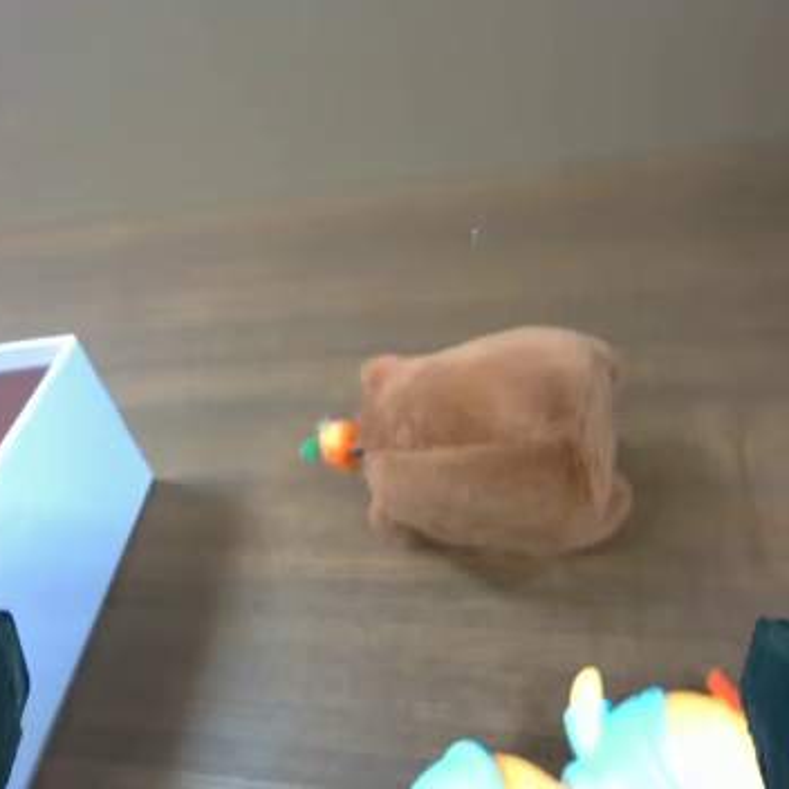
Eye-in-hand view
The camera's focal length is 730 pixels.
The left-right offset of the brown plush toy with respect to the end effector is 3.0 cm to the right.
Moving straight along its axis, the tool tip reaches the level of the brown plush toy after 14.3 cm.
